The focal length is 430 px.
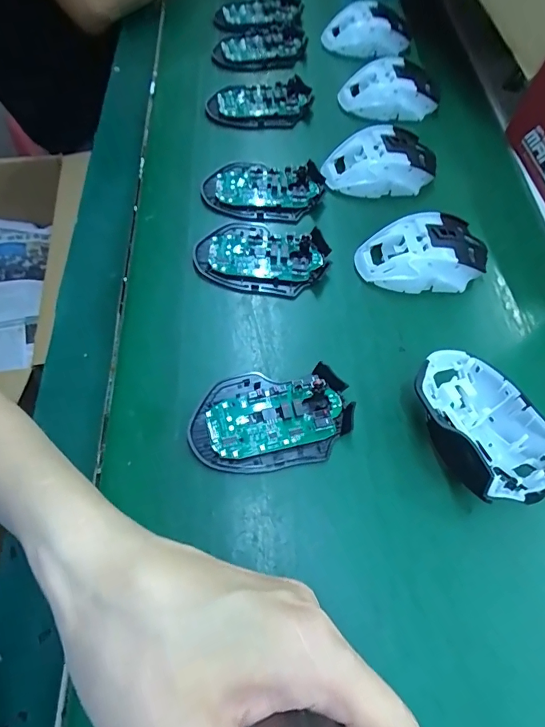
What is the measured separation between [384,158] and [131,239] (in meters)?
0.250

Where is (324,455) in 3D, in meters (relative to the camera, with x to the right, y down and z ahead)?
(0.037, 0.066, 0.309)

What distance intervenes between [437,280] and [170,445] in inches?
10.09

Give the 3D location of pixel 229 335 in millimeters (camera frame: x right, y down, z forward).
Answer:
(-35, -22, 350)

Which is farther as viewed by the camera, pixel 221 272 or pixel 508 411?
pixel 221 272

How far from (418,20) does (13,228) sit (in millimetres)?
715

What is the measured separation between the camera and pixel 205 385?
1.069 feet

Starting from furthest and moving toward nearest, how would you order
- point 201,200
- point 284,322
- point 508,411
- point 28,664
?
point 201,200, point 284,322, point 508,411, point 28,664

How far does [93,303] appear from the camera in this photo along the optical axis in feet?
1.168

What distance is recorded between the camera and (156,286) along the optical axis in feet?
1.238

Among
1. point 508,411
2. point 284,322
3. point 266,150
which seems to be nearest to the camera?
point 508,411

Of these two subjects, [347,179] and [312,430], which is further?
[347,179]

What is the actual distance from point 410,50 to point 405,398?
0.485m

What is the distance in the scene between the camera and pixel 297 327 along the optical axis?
14.11 inches

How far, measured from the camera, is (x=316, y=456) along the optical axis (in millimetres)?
308

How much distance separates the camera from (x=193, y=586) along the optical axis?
137 millimetres

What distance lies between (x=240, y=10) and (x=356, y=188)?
332mm

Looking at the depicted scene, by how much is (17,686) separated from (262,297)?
30.2 cm

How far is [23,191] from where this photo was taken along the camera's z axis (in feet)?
2.257

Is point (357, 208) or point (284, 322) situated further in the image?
point (357, 208)

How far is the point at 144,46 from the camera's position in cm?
50.9

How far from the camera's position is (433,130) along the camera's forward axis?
48.1cm

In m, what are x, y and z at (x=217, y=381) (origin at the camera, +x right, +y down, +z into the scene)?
(-0.042, 0.014, 0.328)
